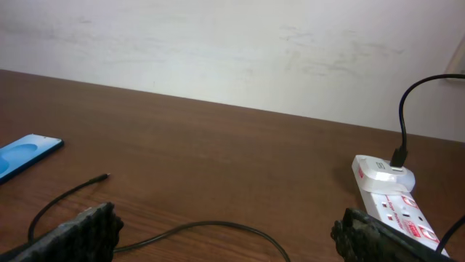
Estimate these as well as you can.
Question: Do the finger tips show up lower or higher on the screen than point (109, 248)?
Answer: higher

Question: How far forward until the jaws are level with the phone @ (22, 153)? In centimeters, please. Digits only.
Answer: 25.4

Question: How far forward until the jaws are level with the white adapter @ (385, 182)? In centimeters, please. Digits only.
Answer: 19.9

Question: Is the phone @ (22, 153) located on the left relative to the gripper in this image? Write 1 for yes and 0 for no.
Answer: 1

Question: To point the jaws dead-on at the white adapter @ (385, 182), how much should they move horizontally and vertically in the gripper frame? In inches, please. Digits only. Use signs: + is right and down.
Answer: +8.5, +5.2

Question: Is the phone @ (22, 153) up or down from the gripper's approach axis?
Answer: down

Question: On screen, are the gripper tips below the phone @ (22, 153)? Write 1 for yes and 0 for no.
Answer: 1

